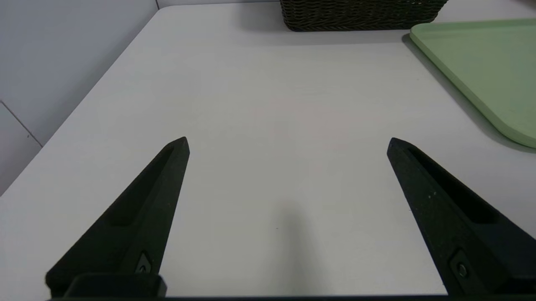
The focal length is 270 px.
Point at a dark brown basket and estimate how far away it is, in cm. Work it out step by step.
Pixel: (360, 14)
Edge pixels: (282, 15), (436, 15)
Apparent size = 436 - 282 = 154 px
Actual size ≈ 23.8 cm
Depth = focal length × actual size / apparent size = 270 × 23.8 / 154 = 41.7 cm
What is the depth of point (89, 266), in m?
0.06
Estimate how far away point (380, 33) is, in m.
0.42
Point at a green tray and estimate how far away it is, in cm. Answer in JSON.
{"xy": [481, 62], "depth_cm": 34.1}
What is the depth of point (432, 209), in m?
0.09
